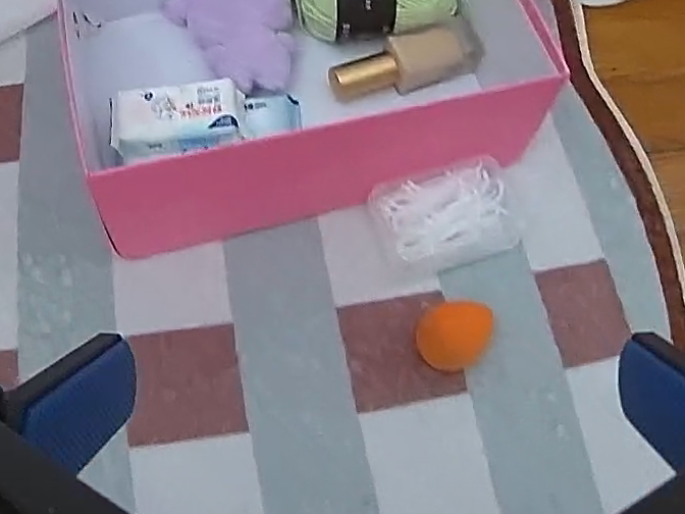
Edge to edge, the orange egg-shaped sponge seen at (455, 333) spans 4.4 centimetres.
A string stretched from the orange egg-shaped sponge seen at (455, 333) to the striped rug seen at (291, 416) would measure 10.6 centimetres.
